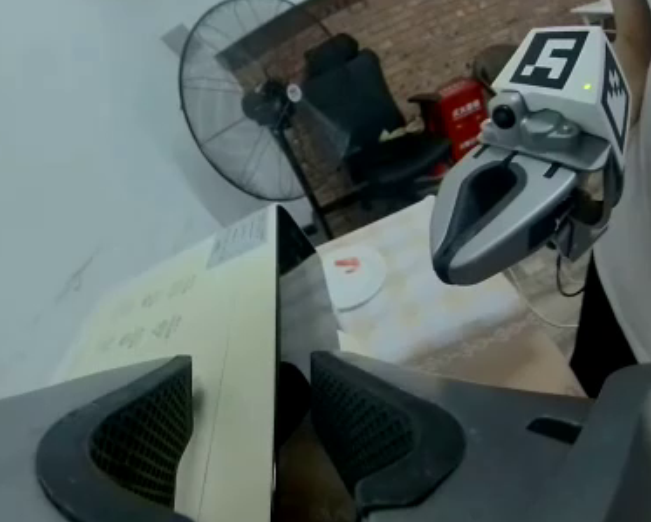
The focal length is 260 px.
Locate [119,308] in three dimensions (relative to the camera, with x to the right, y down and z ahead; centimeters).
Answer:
(-12.5, 3.4, 13.1)

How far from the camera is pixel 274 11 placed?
2.216 ft

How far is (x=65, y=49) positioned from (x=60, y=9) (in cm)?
19.4

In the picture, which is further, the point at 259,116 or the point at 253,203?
the point at 253,203

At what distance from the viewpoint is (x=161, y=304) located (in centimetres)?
12.4

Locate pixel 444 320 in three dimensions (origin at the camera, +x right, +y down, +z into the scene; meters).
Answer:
(0.170, 0.085, 0.385)

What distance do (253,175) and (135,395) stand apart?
36.26 inches

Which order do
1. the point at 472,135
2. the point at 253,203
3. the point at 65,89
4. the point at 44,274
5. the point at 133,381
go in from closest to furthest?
the point at 133,381 → the point at 44,274 → the point at 65,89 → the point at 253,203 → the point at 472,135

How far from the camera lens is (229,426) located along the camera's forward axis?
0.08 m

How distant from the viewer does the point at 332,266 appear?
21.10 inches

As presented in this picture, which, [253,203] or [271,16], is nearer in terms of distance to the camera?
[271,16]

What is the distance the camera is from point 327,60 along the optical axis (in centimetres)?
121.4

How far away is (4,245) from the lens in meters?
0.18

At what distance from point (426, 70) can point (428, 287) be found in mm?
1629

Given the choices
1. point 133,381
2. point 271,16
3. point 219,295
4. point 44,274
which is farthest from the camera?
point 271,16

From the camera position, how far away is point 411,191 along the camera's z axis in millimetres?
1401

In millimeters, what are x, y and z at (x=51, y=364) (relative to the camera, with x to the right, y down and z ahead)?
(-348, 158, 222)

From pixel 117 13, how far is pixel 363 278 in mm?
1323

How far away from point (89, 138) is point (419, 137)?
1538 millimetres

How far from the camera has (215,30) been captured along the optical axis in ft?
1.98

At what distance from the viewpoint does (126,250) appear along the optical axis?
16.55 inches

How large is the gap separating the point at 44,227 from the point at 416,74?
1906 millimetres
